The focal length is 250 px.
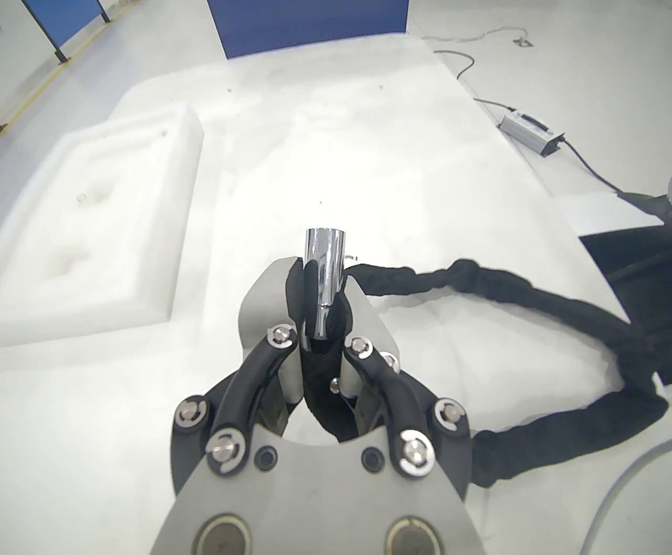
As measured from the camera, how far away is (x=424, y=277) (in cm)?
20.2

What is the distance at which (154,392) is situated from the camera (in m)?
0.19

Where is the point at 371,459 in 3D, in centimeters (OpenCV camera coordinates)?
(1.2, 4.4, 6.0)

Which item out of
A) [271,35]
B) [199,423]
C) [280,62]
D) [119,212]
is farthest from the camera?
[271,35]

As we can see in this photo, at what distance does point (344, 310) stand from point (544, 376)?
165mm

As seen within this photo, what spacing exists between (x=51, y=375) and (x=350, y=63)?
58.8cm

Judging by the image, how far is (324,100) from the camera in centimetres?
37.0

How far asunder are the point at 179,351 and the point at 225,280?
0.07 metres

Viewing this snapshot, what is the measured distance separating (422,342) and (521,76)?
2.21m

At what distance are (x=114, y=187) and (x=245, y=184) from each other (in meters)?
0.15

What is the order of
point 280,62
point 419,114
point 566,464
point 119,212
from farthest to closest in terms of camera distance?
1. point 280,62
2. point 419,114
3. point 119,212
4. point 566,464

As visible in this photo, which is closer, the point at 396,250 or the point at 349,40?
the point at 396,250

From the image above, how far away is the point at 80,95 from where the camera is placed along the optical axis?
2.01m

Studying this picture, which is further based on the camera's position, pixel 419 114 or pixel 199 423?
pixel 419 114

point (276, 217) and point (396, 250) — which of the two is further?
point (276, 217)

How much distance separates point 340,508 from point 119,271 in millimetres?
235

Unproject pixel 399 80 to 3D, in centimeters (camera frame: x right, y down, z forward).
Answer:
(12.2, -31.5, 37.8)

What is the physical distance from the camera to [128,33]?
108.56 inches

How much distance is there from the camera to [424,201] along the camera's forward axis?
0.835 feet

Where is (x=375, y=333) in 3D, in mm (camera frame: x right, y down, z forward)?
(21, 20, 100)

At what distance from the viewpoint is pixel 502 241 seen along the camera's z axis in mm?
222

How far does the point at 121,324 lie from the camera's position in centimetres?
21.2

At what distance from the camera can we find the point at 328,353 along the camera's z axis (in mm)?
115
